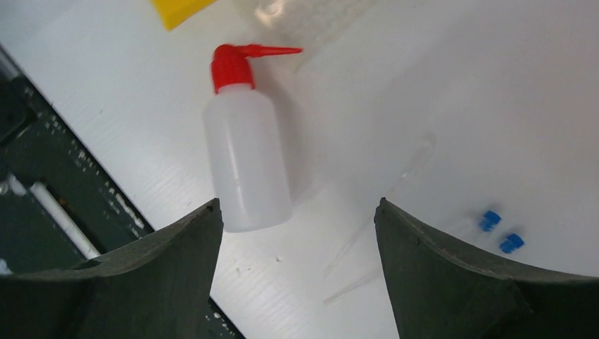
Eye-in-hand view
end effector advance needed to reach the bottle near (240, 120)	9.3 cm.
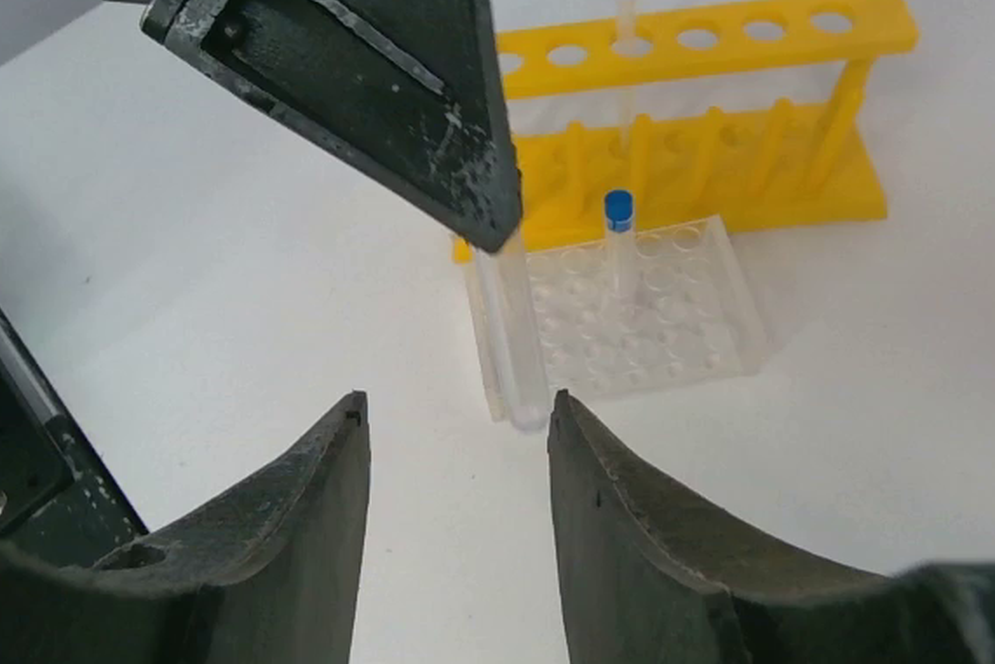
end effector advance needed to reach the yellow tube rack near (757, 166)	23.7 cm.
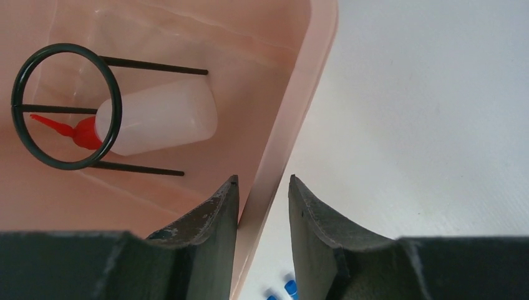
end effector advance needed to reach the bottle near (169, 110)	9.3 cm.
